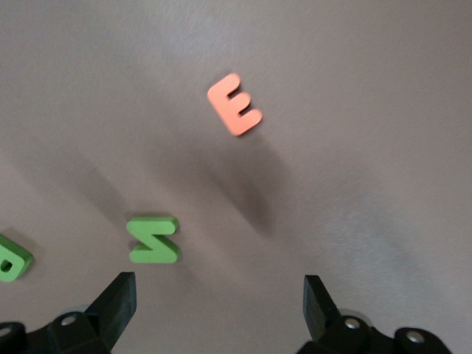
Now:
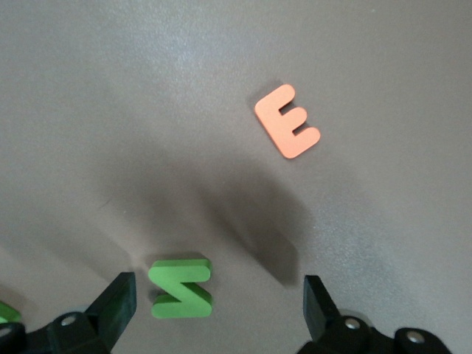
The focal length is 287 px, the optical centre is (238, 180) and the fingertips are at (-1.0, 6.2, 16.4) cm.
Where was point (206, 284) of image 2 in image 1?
[172, 236]
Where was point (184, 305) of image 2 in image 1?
[155, 253]
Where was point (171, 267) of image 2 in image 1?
[144, 222]
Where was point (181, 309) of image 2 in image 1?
[153, 256]
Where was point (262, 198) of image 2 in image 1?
[218, 167]
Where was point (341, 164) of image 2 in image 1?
[283, 140]
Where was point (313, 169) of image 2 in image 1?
[259, 144]
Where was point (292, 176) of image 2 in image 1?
[241, 150]
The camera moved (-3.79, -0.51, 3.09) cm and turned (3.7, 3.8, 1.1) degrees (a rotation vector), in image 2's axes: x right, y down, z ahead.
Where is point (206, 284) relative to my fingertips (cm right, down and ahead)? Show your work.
Same point in image 1: (172, 236)
Lens distortion: small
Corrected for the turn = (172, 236) rotated by (-3.7, -3.8, -1.1) degrees = (152, 258)
Shift in x = 152 - 206 = -54 px
Pixels from centre = 152 - 238 = -86 px
Depth = (focal length · move right - pixels from centre · move ahead) / shift = (287 · (-3.79) - (-86) · 3.09) / (-54) = (-1087.73 - (-265.74)) / (-54) = -821.99 / (-54) = 15.2 cm
Right of the camera = (x - centre x) · depth / focal length = (206 - 238) · 15.2 / 287 = -1.7 cm
Down from the camera = (y - centre y) · depth / focal length = (284 - 180) · 15.2 / 287 = 5.5 cm
Offset = (right, down, depth) - fingertips = (-1.7, 5.5, 15.2) - (-1.0, 6.2, 16.4) = (-0.7, -0.7, -1.2) cm
Would the fingertips close on that exact spot? yes
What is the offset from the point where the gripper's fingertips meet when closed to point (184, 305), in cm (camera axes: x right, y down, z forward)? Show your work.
Same point in image 1: (155, 253)
Lens distortion: small
Corrected for the turn = (155, 253) rotated by (-3.7, -3.8, -1.1) degrees = (134, 277)
Shift in x = 134 - 184 = -50 px
Pixels from centre = 134 - 238 = -104 px
Depth = (focal length · move right - pixels from centre · move ahead) / shift = (287 · (-3.79) - (-104) · 3.09) / (-50) = (-1087.73 - (-321.36)) / (-50) = -766.37 / (-50) = 15.3 cm
Right of the camera = (x - centre x) · depth / focal length = (184 - 238) · 15.3 / 287 = -2.9 cm
Down from the camera = (y - centre y) · depth / focal length = (305 - 180) · 15.3 / 287 = 6.7 cm
Offset = (right, down, depth) - fingertips = (-2.9, 6.7, 15.3) - (-1.0, 6.2, 16.4) = (-1.9, 0.5, -1.1) cm
Would the fingertips close on that exact spot? yes
